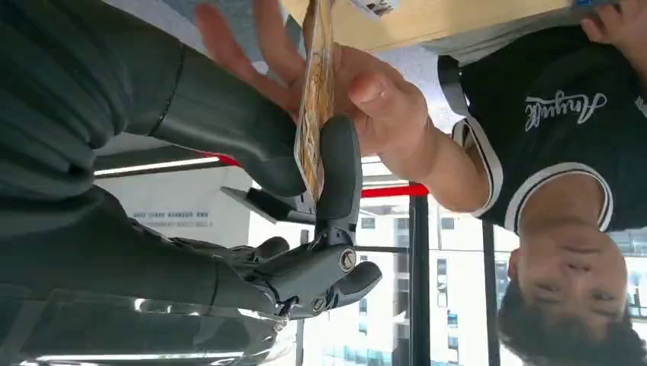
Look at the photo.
Prompt: Camera distance of the spot at (x=374, y=244)?
Response: 3.99 m

Prompt: Camera distance of the spot at (x=420, y=252)?
Response: 3.45 m

Prompt: Camera distance of the spot at (x=339, y=28)?
Response: 0.55 m

Prompt: Estimate, in the real 3D scene, the distance from the spot at (x=339, y=28) to the spot at (x=420, y=252).
Response: 3.20 m

